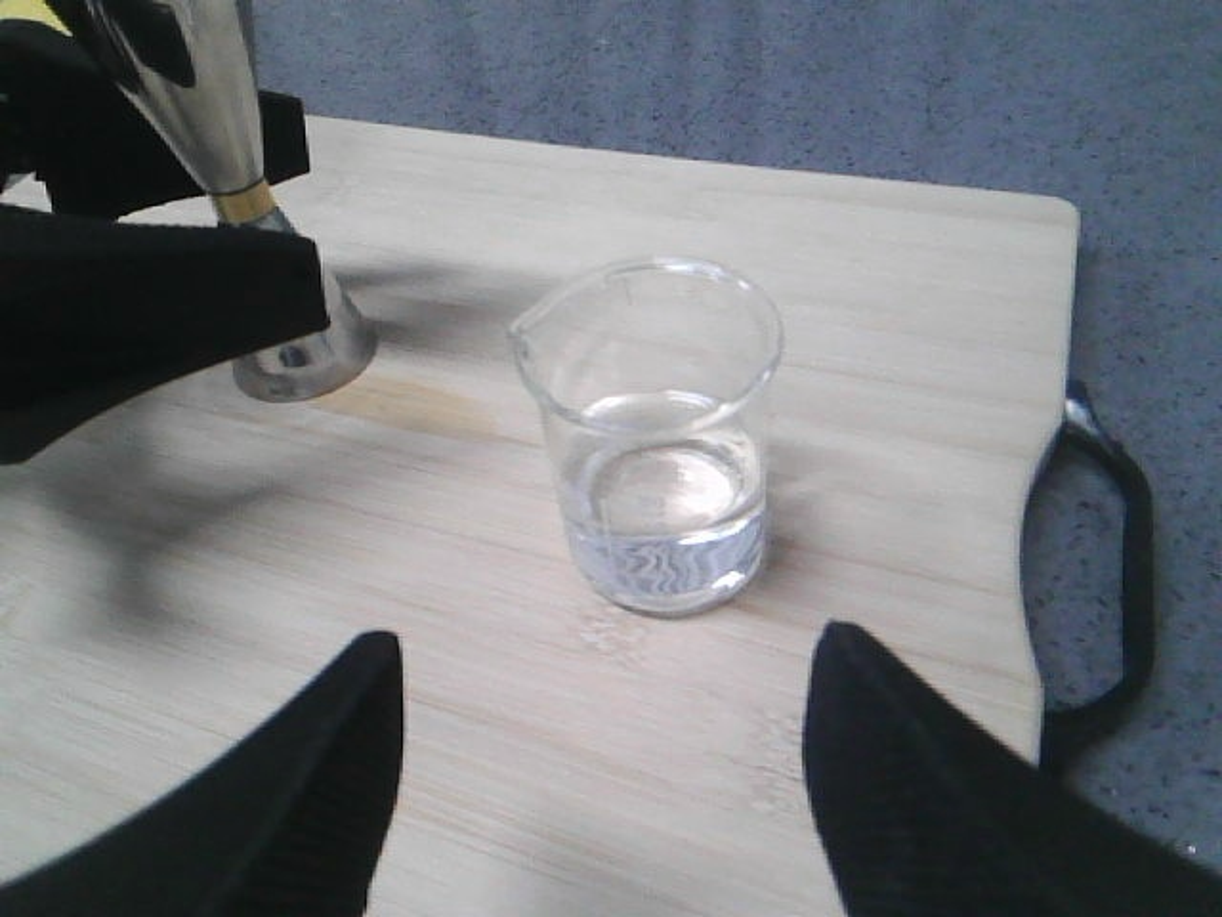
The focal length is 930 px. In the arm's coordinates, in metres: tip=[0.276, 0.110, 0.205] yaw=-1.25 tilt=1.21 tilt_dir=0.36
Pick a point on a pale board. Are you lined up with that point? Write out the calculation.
Pale board: pixel (205, 539)
Where the gripper would land if lowered straight down: (675, 897)
Error right in the picture ≈ -0.106 m
Error up in the picture ≈ 0.088 m
Picture right, in the arm's axes = (cos(yaw), sin(yaw)) = (cos(-1.25), sin(-1.25)) = (0.315, -0.949)
Picture up, in the arm's axes = (-sin(yaw), cos(yaw)) = (0.949, 0.315)
Move = error right · picture right + error up · picture up = -0.106 · (0.315, -0.949) + 0.088 · (0.949, 0.315) = (0.050, 0.128) m
Goal = tip + move = (0.276, 0.110) + (0.050, 0.128) = (0.326, 0.238) m
Distance to move = √(0.050² + 0.128²) = 0.137 m
Lined up (within 0.02 m)? 0.137 ≥ 0.02, so no
